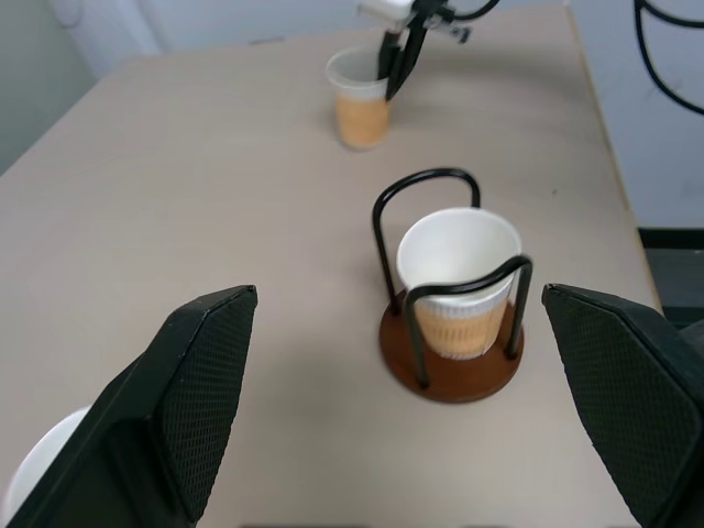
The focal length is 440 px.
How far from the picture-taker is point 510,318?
0.298 metres

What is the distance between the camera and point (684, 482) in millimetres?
60

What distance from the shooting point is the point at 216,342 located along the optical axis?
77mm

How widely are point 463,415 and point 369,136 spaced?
30.0cm

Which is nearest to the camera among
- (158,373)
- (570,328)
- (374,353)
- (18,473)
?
(158,373)

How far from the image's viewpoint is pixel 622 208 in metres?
0.361

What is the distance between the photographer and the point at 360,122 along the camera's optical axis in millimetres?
447

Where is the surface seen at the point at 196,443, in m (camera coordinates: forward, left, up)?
(0.068, 0.025, -0.028)

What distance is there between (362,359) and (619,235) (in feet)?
0.750

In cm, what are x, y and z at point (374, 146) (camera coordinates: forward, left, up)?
(46.7, -2.4, 12.8)

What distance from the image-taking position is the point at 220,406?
3.10 inches

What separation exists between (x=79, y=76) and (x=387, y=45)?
31.41 inches

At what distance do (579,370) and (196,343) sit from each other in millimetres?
75

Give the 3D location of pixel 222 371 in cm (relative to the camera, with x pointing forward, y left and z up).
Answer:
(8.0, 2.4, -2.0)

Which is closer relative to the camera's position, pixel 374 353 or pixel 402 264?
pixel 402 264

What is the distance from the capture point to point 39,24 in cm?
81.7

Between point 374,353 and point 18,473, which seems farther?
point 374,353

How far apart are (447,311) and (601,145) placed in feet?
0.953

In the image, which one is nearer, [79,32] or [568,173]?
[568,173]

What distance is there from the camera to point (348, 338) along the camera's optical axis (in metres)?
0.331

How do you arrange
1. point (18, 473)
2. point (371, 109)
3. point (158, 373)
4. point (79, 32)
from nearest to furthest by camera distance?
point (158, 373) → point (18, 473) → point (371, 109) → point (79, 32)

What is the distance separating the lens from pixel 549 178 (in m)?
0.395

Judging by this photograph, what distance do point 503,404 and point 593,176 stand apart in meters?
0.234
